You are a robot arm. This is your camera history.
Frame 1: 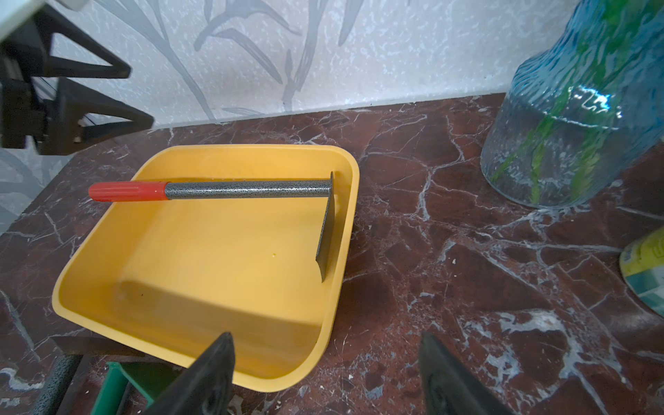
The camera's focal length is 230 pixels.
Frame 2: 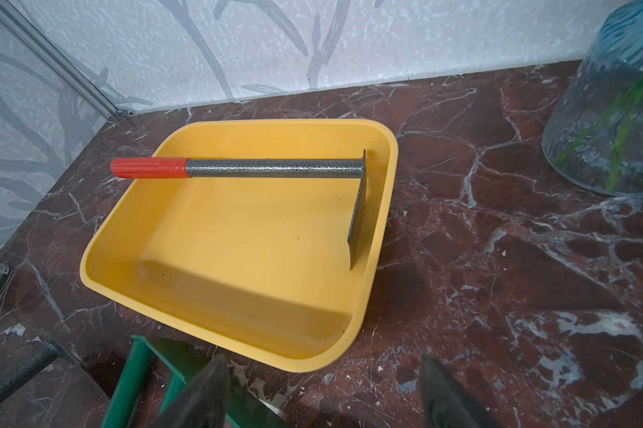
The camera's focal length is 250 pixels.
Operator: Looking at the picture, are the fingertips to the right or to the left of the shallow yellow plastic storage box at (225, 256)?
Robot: Right.
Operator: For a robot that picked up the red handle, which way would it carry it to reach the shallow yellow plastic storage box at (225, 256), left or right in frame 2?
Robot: Right.
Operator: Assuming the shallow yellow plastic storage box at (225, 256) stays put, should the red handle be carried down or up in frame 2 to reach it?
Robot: Down.
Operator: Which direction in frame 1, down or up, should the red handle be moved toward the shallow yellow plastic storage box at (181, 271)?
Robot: Down.
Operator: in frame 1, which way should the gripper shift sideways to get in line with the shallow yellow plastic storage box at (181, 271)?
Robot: Left.
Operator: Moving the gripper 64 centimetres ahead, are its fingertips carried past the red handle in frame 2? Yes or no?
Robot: Yes.
